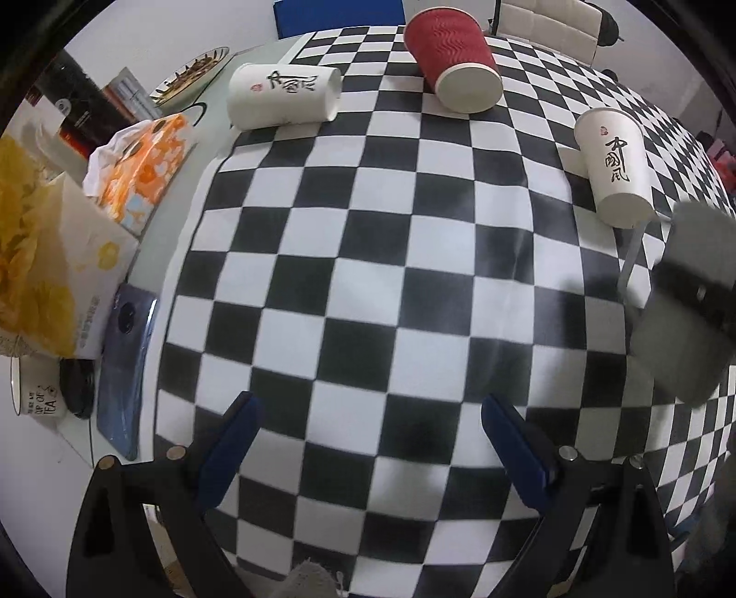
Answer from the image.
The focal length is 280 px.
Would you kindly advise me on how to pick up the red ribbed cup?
Please grip it gently around its side so that it does not get crushed.
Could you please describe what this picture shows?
The picture shows a table with a black-and-white checkered cloth, with two white cups and a red ribbed cup on it, a phone and colourful packets along the left side, and dark gripper fingers at the bottom.
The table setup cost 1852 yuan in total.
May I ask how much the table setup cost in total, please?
It cost 1852 yuan in total.
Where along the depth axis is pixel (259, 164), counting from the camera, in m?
Roughly 0.213 m
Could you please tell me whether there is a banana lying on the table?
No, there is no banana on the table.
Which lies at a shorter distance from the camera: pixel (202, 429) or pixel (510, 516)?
Pixel (510, 516)
